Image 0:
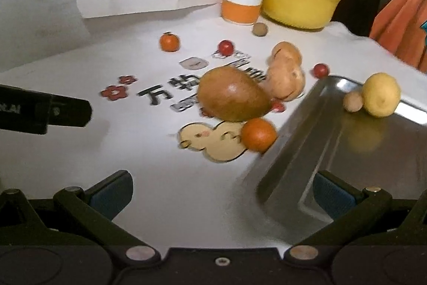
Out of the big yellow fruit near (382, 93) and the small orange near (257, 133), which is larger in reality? big yellow fruit
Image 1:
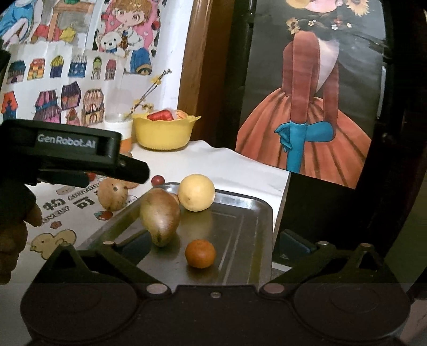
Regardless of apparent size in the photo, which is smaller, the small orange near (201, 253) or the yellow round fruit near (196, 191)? small orange
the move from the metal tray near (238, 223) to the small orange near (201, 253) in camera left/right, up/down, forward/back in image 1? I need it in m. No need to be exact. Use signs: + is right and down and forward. -0.05, 0.01, -0.09
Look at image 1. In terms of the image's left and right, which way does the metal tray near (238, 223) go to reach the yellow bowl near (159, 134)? left
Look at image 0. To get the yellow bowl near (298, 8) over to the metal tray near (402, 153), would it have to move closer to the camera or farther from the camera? closer
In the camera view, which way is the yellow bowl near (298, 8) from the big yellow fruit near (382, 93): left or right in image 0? left
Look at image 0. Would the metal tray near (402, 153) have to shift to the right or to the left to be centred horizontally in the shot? left
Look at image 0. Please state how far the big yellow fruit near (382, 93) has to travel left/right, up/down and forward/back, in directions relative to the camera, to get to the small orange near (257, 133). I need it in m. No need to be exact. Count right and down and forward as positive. -0.16, 0.04, -0.06
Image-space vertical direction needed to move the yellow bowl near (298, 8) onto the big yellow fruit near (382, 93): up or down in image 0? down
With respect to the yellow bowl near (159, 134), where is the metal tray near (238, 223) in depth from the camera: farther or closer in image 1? closer
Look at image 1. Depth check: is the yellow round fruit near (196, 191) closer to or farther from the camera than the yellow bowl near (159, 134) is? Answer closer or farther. closer
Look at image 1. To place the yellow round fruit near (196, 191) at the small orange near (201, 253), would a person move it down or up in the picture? down
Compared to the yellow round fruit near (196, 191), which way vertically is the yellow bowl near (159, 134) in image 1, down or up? up
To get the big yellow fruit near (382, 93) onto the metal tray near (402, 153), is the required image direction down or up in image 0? down
